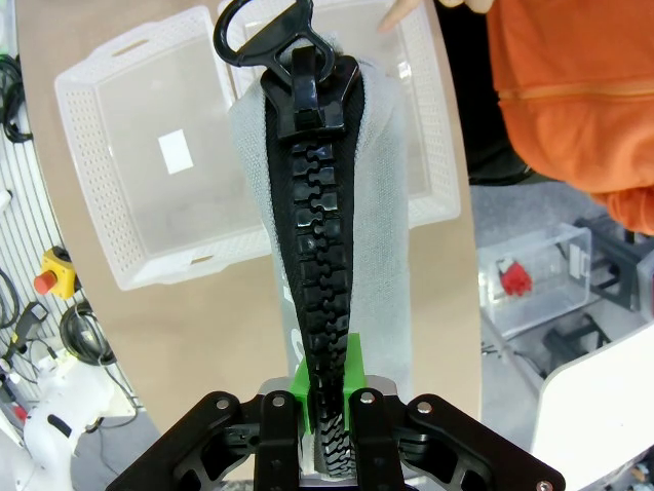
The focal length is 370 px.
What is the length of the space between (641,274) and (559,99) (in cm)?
117.6

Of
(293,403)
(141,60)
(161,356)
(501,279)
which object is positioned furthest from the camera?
(501,279)

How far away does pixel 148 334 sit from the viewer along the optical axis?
0.528 metres

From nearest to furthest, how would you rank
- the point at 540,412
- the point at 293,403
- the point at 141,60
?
1. the point at 293,403
2. the point at 141,60
3. the point at 540,412

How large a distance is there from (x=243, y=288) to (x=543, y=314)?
1460 millimetres

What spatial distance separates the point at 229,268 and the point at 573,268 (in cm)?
156.4

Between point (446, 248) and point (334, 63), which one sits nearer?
point (334, 63)

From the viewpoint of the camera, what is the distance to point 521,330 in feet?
4.683

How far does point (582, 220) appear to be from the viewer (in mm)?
1403

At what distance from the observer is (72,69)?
0.329 metres

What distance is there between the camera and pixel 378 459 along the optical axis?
0.075 meters

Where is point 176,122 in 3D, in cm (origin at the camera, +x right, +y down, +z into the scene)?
(-19.2, -15.6, 43.0)

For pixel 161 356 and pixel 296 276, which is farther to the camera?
pixel 161 356

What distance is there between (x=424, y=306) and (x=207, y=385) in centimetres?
36.7

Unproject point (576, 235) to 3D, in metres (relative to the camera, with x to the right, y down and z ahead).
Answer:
(1.055, -0.046, 1.333)

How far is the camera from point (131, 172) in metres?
0.448

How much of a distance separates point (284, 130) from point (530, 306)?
5.642ft

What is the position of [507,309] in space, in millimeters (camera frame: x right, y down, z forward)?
(805, 284, 1512)

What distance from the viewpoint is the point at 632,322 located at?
153.4 centimetres

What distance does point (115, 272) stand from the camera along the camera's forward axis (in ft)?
1.366

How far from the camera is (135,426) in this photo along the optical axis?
1.746 m

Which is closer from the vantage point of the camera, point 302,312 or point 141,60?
point 302,312

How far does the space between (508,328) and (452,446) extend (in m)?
1.600
